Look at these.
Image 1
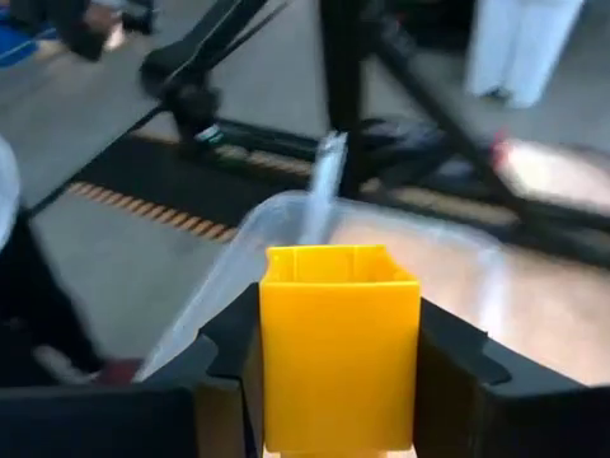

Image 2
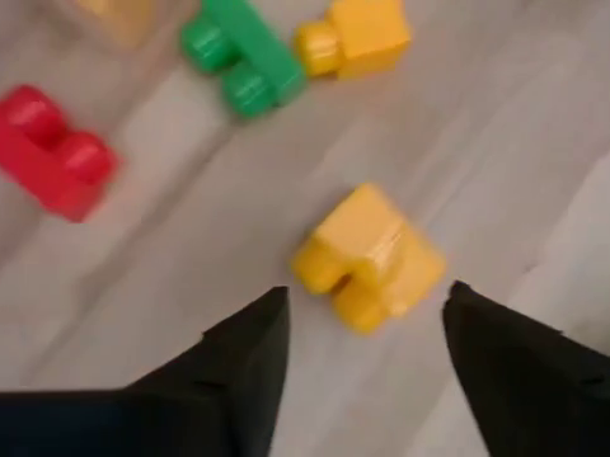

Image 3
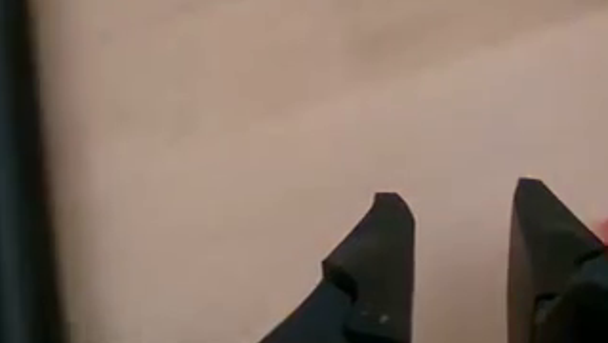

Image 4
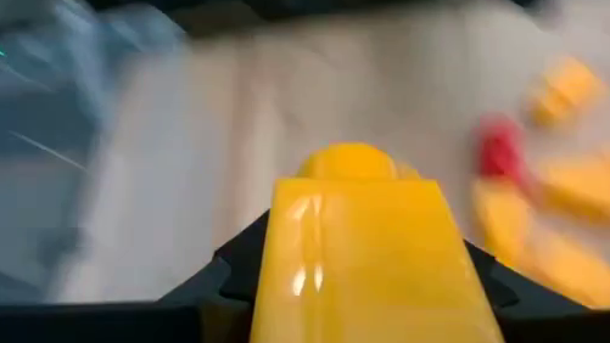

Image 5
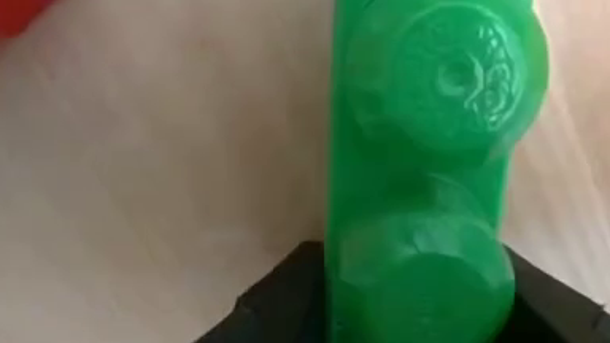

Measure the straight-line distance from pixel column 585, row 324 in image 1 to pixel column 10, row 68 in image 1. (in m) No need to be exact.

3.3 m

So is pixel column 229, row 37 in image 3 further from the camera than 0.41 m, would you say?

nope

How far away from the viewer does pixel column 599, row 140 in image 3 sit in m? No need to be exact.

0.2 m

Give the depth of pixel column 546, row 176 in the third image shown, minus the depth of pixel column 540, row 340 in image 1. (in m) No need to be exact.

-0.2 m

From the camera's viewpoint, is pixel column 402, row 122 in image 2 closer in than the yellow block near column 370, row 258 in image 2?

nope

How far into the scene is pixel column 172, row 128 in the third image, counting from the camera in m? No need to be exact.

0.2 m

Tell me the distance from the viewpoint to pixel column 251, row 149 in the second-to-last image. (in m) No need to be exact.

0.4 m

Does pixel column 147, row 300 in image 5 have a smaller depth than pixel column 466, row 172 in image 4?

yep

